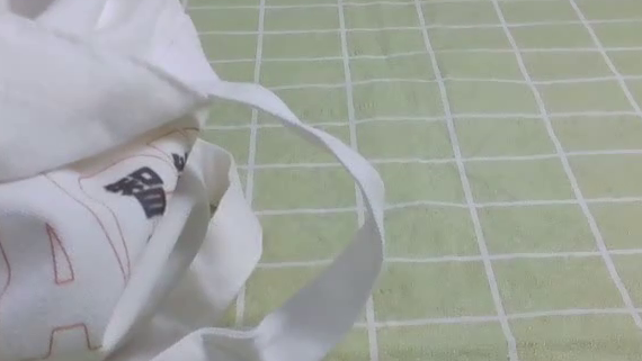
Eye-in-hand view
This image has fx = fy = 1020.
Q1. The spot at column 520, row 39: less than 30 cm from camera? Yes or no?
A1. no

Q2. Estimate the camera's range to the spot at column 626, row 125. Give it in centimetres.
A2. approximately 45.5 cm

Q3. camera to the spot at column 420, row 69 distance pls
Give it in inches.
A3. approximately 20.0 in

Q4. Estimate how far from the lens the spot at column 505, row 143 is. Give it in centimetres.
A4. approximately 44.0 cm

